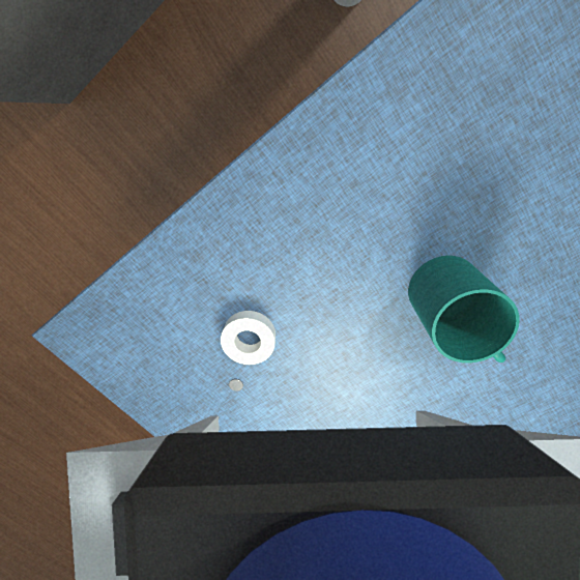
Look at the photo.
Is the coin at column 236, row 384 in excess of 93 centimeters from the lens?
No.
What's the spatial distance between the coin at column 236, row 384 and the mug at column 467, row 317 (centimeters)? Leave out the unit.
29.0
Is the gap between the camera and the mug at column 467, row 317 smaller than 20 centimeters?
No.
